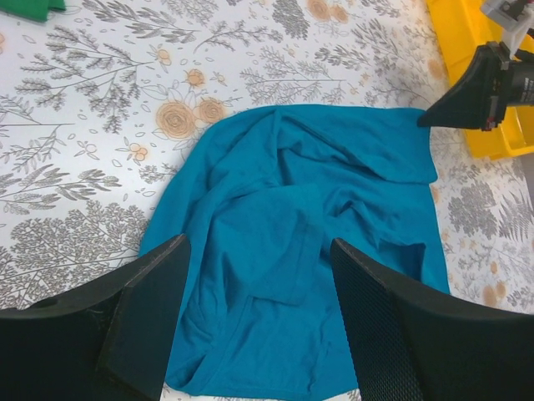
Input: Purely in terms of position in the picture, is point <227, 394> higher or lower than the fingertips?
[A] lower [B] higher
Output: A
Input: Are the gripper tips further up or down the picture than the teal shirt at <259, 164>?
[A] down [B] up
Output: A
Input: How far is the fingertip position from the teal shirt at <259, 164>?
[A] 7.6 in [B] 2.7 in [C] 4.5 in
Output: A
